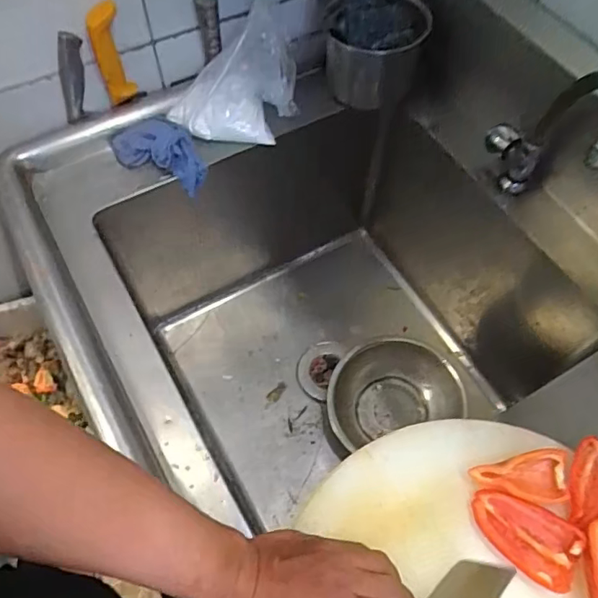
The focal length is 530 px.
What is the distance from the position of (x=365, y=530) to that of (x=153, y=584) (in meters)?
0.18

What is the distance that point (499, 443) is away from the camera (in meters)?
0.49

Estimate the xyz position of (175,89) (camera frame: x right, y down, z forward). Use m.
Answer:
(-0.177, -0.300, 0.777)

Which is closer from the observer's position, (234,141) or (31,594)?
(31,594)

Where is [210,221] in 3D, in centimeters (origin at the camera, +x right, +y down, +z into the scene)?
(-14.1, -12.2, 85.2)

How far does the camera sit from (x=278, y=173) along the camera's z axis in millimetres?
801

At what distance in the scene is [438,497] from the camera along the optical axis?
18.42 inches

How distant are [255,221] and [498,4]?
23.25 inches

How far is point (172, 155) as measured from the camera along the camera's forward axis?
735mm

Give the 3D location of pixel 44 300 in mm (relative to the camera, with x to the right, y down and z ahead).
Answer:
(-294, 2, 613)

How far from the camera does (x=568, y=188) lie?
0.70m

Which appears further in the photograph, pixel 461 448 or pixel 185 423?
pixel 185 423

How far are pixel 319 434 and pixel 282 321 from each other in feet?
0.73

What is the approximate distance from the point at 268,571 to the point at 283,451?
1.706 ft

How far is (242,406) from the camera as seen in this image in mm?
931

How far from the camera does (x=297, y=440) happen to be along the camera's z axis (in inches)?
35.81

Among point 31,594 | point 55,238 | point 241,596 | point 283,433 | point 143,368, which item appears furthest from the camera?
point 283,433

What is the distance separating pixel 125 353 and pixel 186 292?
0.37 metres

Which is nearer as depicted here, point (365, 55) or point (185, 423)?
point (185, 423)

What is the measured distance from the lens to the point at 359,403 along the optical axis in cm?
93.5

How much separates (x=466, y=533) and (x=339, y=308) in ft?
1.94

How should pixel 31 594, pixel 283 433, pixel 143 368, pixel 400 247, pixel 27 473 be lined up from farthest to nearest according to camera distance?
pixel 400 247
pixel 283 433
pixel 143 368
pixel 31 594
pixel 27 473

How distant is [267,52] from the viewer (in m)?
0.74
